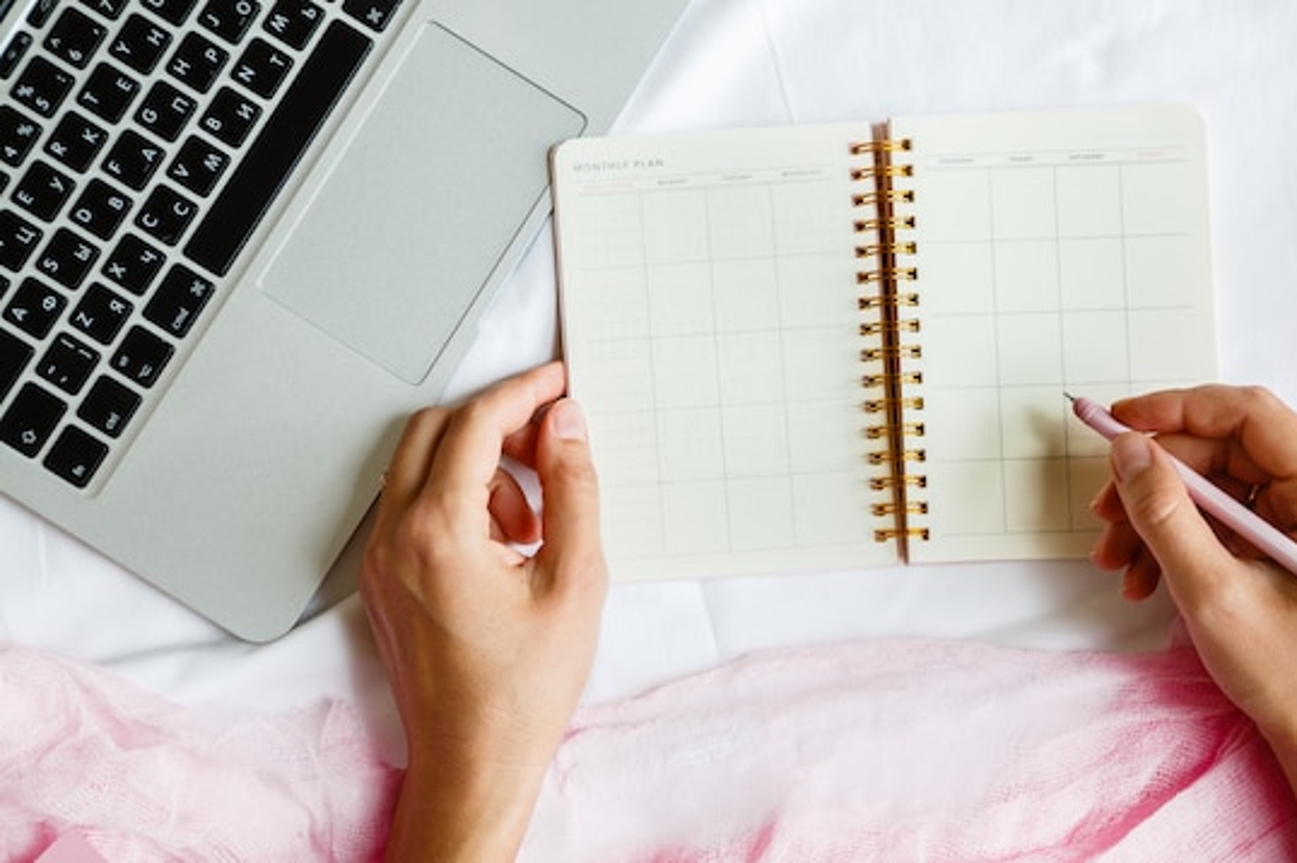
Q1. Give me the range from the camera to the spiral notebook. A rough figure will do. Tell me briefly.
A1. In camera coordinates, the spiral notebook has a depth of 74 cm.

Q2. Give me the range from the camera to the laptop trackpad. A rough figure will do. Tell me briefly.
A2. In camera coordinates, the laptop trackpad has a depth of 72 cm.

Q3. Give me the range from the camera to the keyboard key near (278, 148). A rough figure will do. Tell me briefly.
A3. In camera coordinates, the keyboard key near (278, 148) has a depth of 71 cm.

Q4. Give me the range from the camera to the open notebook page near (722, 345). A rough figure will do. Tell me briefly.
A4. In camera coordinates, the open notebook page near (722, 345) has a depth of 74 cm.

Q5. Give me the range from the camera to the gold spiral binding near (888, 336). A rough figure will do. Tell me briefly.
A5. In camera coordinates, the gold spiral binding near (888, 336) has a depth of 74 cm.

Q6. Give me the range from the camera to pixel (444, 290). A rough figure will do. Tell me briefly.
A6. In camera coordinates, pixel (444, 290) has a depth of 72 cm.

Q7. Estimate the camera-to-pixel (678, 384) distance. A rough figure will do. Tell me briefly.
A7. The range from the camera to pixel (678, 384) is 74 cm.

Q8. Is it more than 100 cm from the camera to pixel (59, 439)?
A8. No.

